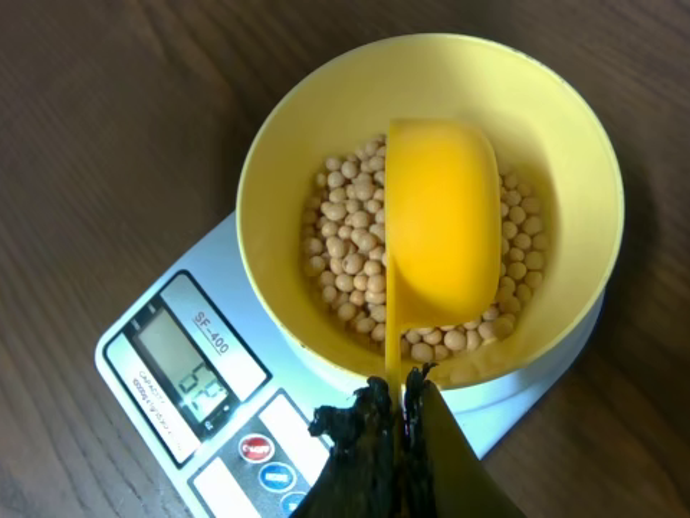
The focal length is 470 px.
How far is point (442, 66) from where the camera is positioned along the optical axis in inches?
6.50

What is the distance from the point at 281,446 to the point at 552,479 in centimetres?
11.3

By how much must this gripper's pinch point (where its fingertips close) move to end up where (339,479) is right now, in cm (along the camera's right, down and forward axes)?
(-0.9, -0.4, -2.9)

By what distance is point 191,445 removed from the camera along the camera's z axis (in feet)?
0.668

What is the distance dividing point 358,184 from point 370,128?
2.6cm

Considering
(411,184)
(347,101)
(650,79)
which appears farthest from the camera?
(650,79)

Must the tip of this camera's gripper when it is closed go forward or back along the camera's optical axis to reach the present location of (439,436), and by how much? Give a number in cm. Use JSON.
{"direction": "back", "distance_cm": 2.6}

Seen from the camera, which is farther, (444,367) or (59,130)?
(59,130)

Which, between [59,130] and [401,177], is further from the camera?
[59,130]

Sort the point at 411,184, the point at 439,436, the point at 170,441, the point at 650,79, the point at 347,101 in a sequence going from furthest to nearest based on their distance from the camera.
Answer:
the point at 650,79 → the point at 170,441 → the point at 347,101 → the point at 411,184 → the point at 439,436

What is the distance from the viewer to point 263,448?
19.4 cm

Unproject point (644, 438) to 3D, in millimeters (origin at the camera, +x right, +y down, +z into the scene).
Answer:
(125, 75, 183)

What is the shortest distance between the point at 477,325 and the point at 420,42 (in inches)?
3.99

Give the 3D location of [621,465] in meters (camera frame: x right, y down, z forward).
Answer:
(0.114, 0.085, 0.182)

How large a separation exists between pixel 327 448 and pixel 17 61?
12.36 inches

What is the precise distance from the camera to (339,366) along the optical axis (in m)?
0.136

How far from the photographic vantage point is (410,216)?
0.115 m

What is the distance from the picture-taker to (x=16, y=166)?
0.289 m

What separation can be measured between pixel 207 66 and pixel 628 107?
0.239 metres

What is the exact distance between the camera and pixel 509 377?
16.5 cm

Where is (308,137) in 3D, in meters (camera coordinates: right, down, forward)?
(-0.013, -0.046, 0.179)

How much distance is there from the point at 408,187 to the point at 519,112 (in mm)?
72

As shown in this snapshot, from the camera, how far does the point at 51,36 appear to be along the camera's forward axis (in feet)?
1.040

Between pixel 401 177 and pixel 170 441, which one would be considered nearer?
pixel 401 177

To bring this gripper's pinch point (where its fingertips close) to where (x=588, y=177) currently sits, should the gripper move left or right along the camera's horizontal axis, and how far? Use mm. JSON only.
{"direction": "right", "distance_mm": 70}

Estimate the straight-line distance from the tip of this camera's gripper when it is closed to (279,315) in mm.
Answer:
59

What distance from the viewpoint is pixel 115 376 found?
21.9 cm
